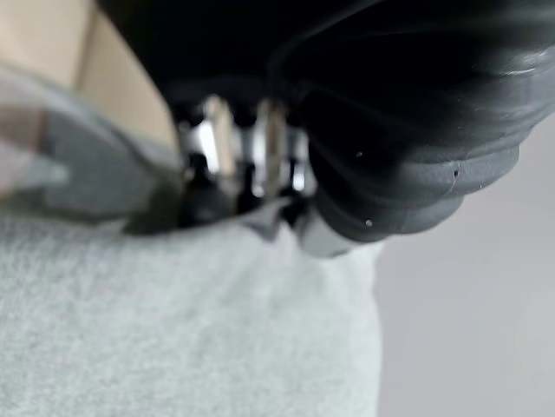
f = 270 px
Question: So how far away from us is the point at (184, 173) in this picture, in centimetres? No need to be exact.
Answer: 12

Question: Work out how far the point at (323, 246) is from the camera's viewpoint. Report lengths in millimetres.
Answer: 97

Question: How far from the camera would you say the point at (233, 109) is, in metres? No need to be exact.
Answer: 0.11

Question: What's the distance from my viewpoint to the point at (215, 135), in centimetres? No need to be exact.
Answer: 12

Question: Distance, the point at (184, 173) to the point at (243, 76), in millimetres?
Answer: 57

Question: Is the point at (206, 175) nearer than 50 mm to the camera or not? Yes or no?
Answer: No.

